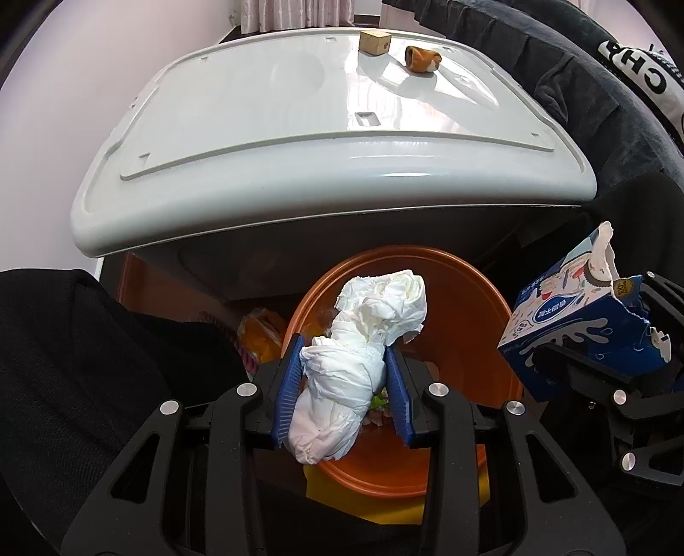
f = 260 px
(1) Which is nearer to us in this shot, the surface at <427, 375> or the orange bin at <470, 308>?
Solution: surface at <427, 375>
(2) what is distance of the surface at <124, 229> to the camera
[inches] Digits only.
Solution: 6.2
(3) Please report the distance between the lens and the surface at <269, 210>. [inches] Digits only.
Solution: 6.7
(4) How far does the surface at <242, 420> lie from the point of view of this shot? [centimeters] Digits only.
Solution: 6.3
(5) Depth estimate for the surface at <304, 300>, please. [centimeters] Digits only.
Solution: 22.5
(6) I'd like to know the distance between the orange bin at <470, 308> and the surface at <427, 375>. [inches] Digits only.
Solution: 8.3
